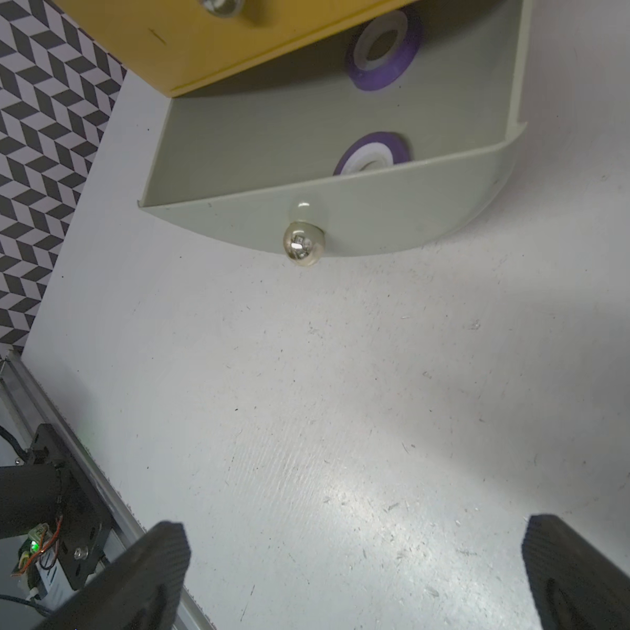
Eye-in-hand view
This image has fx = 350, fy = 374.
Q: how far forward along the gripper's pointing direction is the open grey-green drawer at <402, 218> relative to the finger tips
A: Something like 10.0 cm.
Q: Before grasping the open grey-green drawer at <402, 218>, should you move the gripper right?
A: Yep.
